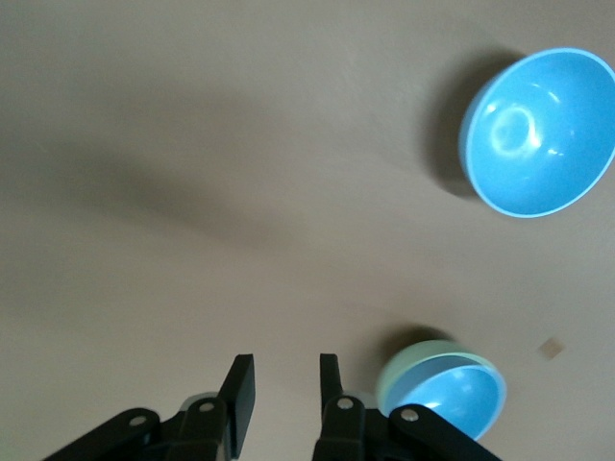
Input: For alignment with the green bowl at (402, 371), is a left correction of the hand required? Return a boolean.
Output: false
Input: how much further does the gripper need to advance to be level with the blue bowl at (454, 399)
[centimeters]
Output: Close to 24.0 cm.
Input: Lateral shift needed to align the end effector with the blue bowl at (454, 399)? [centimeters]
Output: For the blue bowl at (454, 399): 17.1 cm right.
Input: Would the hand remain short of the green bowl at (402, 371) following a 10 cm forward move along its axis? Return a boolean.
Output: true
